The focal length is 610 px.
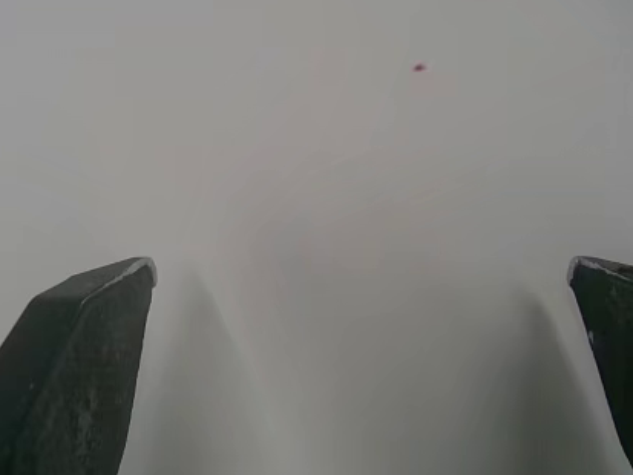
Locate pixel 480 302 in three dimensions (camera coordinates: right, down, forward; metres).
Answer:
(0.030, 0.012, 0.111)

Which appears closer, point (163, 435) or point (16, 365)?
point (16, 365)

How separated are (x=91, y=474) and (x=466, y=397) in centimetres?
6.2

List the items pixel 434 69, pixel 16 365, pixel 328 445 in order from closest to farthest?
pixel 16 365, pixel 328 445, pixel 434 69

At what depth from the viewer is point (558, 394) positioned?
4.06 inches

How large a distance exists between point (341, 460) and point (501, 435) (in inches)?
1.07

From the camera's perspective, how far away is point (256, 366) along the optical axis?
0.110 metres

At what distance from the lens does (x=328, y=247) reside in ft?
0.387

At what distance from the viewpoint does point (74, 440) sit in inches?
2.70

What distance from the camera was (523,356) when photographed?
107 millimetres

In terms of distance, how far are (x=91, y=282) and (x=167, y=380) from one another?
0.033m

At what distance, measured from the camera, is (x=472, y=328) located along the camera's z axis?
0.360 feet

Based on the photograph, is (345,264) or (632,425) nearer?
(632,425)

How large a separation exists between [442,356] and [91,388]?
0.060 metres

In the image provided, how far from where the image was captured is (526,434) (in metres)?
0.101

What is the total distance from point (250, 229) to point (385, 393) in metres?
0.041

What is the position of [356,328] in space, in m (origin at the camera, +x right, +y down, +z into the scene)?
(0.007, 0.017, 0.112)

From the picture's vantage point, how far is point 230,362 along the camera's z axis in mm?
110

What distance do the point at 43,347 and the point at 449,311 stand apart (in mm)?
70

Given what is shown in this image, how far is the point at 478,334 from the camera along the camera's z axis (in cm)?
10.9

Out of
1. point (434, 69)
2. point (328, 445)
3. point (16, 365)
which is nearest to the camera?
point (16, 365)

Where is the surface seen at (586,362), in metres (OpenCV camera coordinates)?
(0.047, 0.022, 0.105)

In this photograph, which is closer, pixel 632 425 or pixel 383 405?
pixel 632 425
